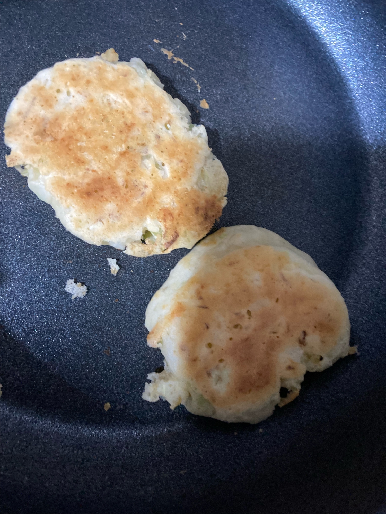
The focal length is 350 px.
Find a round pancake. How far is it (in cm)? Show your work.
Position in the image: (115, 156)
Endpoints: (25, 85), (209, 228)
Apparent size = sqrt((209 - 25)**2 + (228 - 85)**2) = 233 px
Physical size ~ 10.0 cm
Depth = focal length * physical size / apparent size = 350 * 10.0 / 233 = 15.0 cm
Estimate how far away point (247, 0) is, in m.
0.173
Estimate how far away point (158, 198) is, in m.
0.152
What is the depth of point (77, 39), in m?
0.168
